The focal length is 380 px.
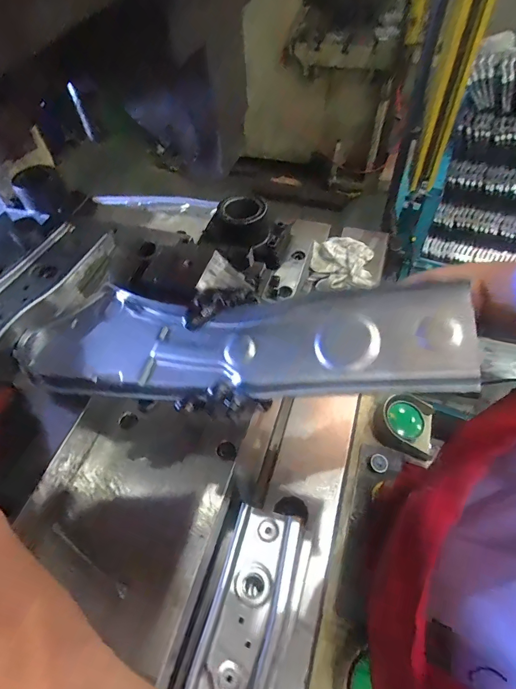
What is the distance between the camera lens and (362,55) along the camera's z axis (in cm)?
176.4

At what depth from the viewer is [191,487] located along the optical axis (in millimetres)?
444

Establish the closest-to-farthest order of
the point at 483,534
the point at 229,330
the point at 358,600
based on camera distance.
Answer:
the point at 483,534
the point at 229,330
the point at 358,600

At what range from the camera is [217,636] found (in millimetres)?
402

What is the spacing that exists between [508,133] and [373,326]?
894 mm

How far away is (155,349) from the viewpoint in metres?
0.34

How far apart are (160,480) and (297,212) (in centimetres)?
237.6

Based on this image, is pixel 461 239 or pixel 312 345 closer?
pixel 312 345

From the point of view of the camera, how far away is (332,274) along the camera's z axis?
814 mm

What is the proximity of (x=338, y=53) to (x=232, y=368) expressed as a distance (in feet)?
7.57

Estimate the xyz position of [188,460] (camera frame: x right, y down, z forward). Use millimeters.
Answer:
(-83, 137, 447)

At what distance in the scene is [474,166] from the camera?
94.7 centimetres

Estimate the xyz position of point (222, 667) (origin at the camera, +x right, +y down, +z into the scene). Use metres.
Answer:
(-0.036, 0.327, 0.382)

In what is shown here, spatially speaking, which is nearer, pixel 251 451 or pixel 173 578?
pixel 173 578

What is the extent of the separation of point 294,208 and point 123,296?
234.3 centimetres

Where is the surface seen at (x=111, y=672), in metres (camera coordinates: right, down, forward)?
(-0.080, 0.180, 0.207)

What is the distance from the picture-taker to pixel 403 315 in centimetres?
26.1

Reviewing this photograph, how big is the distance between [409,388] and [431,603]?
0.413 ft

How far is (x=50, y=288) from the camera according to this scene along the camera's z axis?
0.48m

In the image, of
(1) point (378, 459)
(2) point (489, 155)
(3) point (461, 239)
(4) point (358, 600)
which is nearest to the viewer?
(4) point (358, 600)

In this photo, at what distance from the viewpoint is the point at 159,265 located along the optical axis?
0.43 meters

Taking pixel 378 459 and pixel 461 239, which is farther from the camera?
pixel 461 239

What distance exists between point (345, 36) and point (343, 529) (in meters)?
2.51
